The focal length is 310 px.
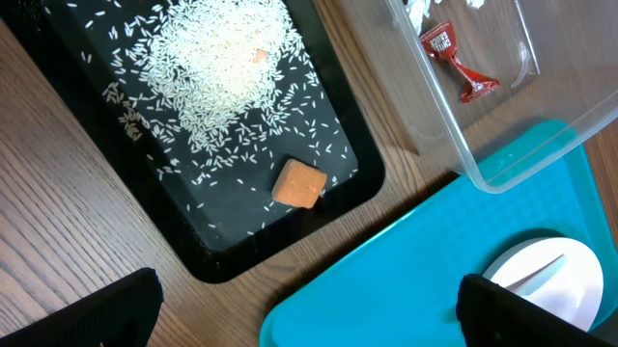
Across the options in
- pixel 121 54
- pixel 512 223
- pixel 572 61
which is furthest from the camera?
pixel 512 223

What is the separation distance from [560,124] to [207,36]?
368 millimetres

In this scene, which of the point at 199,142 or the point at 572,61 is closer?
the point at 199,142

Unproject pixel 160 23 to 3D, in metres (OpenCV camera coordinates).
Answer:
(-0.117, -0.119, 0.244)

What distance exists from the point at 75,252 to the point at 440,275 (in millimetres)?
366

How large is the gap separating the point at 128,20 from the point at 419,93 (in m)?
0.228

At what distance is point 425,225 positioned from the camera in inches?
13.29

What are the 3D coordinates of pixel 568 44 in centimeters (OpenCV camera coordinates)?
(25.1, -12.6, 30.2)

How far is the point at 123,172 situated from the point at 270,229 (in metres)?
0.132

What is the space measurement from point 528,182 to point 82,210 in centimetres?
45.2

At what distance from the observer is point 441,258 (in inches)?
13.82

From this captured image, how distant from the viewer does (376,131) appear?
1.003 ft

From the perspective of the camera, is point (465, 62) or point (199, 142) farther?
point (465, 62)

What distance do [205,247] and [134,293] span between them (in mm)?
218

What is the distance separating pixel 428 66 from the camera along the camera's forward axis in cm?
19.7

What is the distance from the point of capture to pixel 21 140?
0.798 feet

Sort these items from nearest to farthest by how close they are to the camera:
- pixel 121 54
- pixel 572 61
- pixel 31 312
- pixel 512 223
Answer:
1. pixel 121 54
2. pixel 31 312
3. pixel 572 61
4. pixel 512 223

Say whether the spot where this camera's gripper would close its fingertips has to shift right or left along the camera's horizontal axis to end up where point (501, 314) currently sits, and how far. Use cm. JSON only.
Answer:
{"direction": "right", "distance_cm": 4.7}

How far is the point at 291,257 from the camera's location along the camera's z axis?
31.6 cm

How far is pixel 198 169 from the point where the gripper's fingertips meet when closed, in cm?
20.7

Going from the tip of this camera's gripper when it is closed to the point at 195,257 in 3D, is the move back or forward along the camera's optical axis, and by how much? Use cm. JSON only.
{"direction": "forward", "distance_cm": 17.8}

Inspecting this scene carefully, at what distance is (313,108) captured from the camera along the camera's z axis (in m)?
0.284

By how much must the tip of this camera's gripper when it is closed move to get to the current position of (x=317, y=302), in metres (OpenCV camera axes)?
(0.008, 0.101, 0.235)

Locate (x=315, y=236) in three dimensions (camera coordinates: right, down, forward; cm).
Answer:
(0.5, 6.3, 31.7)

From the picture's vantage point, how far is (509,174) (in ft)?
0.789

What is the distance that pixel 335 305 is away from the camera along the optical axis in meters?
0.336

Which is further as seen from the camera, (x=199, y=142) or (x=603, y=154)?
(x=603, y=154)
